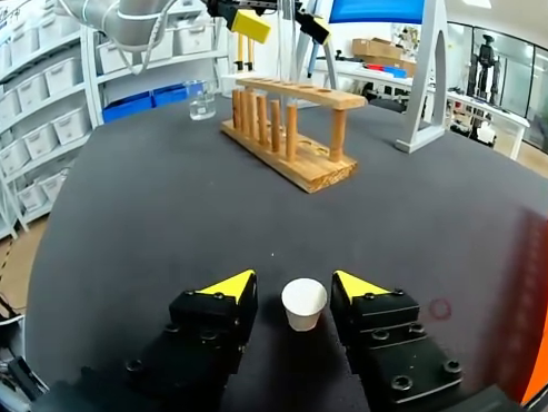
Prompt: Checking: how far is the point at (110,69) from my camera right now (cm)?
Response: 117.6 cm

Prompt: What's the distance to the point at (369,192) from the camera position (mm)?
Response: 216 mm

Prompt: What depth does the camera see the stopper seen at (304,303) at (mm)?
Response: 101 mm

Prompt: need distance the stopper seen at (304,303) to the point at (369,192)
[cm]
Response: 15.1 cm

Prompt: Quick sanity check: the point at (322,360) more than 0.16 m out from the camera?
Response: no

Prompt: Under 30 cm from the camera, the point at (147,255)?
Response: yes

